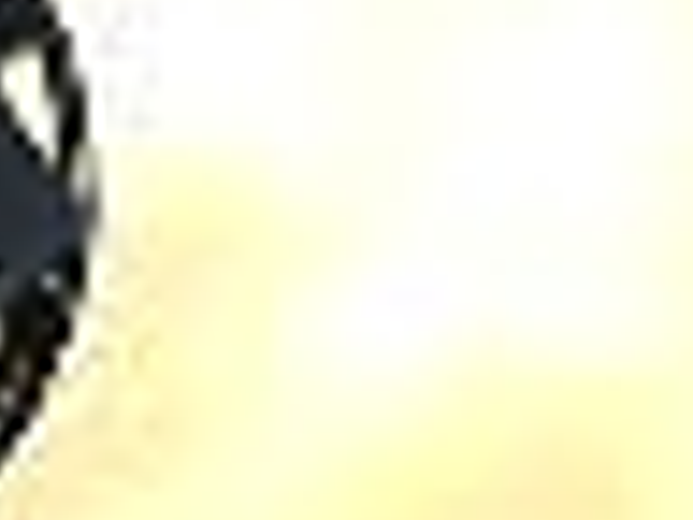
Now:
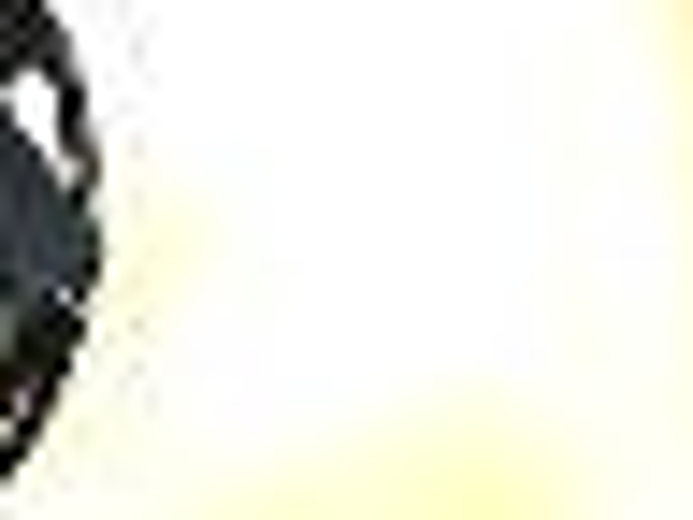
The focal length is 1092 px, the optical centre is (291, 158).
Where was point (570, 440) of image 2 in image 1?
[676, 469]
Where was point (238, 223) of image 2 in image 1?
[324, 226]
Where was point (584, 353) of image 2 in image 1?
out of view
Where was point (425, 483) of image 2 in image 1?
out of view
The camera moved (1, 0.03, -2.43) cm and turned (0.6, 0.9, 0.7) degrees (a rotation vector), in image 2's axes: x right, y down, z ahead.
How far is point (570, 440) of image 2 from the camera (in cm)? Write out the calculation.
In image 1: (676, 469)
Lens distortion: too large to triangulate
Depth by eye ≈ 20.0 cm
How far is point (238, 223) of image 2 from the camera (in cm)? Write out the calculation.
In image 1: (324, 226)
Lens distortion: small
Without the rotation = (324, 226) rotated by (-0.6, -0.9, -0.7) degrees = (308, 237)
Shift in x = 308 - 238 = 70 px
Pixels from centre = 308 - 291 = 17 px
Depth = (focal length · move right - pixels from centre · move ahead) / shift = (1092 · 1 - 17 · (-2.43)) / 70 = (1092 - (-41.31)) / 70 = 1133.31 / 70 = 16.2 cm
